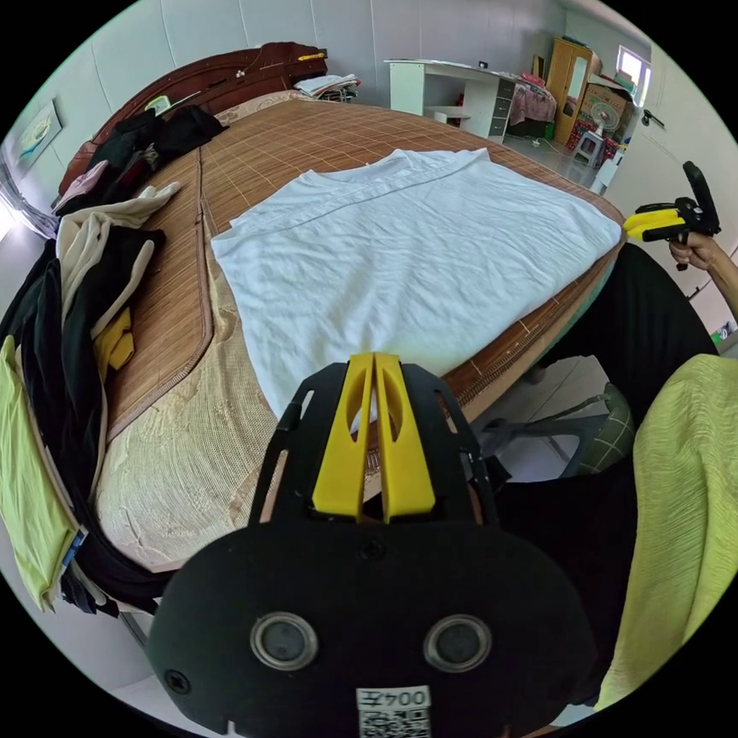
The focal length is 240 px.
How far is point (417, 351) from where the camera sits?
0.227m

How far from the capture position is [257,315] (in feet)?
0.853

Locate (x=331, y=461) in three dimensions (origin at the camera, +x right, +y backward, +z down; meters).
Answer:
(-0.012, -0.072, 0.029)

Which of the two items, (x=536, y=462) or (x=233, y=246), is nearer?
(x=233, y=246)

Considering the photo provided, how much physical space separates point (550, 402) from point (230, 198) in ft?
4.722

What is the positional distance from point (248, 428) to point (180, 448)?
8.7cm

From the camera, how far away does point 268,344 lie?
9.11 inches

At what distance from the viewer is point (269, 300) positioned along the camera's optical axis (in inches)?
10.78

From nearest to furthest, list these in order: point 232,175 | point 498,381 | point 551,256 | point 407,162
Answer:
point 498,381
point 551,256
point 407,162
point 232,175

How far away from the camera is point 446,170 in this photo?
432 millimetres

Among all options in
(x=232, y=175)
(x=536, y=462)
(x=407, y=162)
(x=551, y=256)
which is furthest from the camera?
(x=536, y=462)

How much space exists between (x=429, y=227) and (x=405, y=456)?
14.54 inches

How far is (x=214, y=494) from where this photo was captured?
185 millimetres

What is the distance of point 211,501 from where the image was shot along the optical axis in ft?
0.603

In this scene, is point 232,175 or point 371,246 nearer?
point 371,246

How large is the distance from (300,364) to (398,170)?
531mm

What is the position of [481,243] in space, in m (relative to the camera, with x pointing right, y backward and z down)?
(0.161, -0.295, -0.180)

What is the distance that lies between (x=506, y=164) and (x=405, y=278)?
1.969 ft

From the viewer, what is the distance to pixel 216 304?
0.322 meters

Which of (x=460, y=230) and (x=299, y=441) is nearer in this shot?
(x=299, y=441)

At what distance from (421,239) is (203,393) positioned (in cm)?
35.4

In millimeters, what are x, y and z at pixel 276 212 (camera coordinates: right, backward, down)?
(-181, -388, -301)

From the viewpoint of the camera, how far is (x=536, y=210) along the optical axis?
0.329 metres
